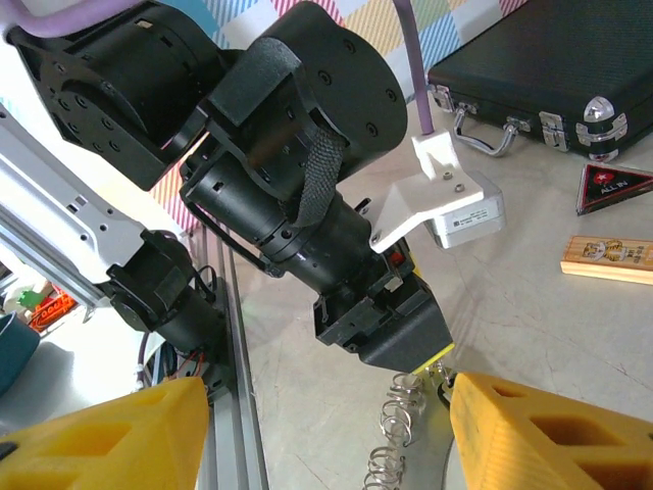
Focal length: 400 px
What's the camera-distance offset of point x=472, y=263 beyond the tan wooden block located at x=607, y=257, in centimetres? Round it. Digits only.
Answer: 8
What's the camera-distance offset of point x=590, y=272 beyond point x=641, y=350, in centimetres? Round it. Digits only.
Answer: 5
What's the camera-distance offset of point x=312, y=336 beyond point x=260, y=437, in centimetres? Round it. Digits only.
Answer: 5
